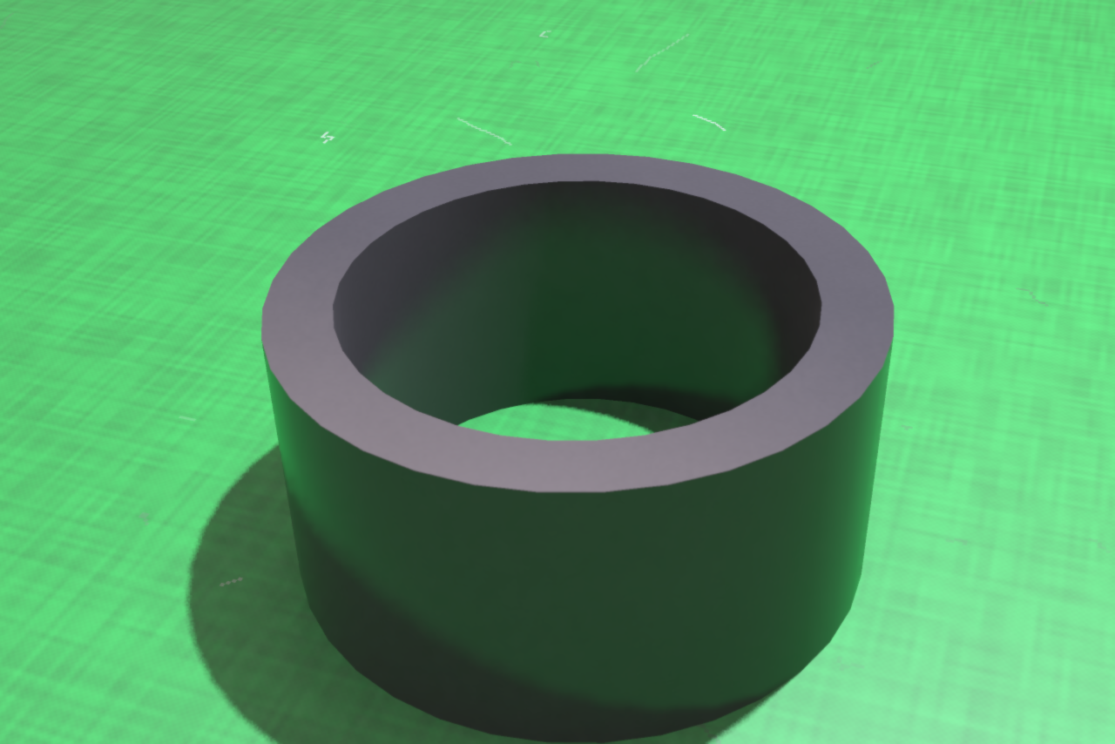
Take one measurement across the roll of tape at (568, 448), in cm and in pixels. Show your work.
Physical span: about 8.9 cm
Opposite edges: (280, 448), (877, 448)
Span in pixels = 877 - 280 = 597 px
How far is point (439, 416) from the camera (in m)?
0.27
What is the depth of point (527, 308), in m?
0.27
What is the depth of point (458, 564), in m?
0.20
